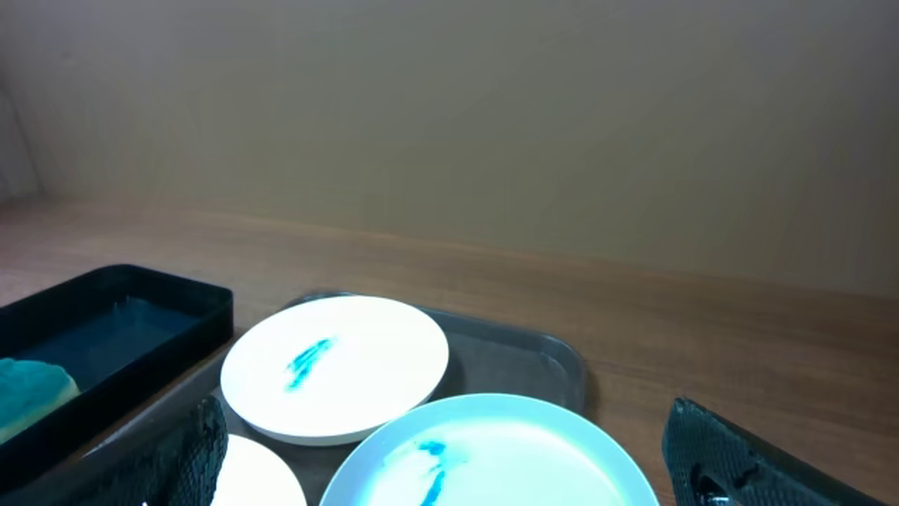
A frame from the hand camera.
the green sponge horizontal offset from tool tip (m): 0.296 left
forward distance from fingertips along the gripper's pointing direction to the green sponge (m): 0.183
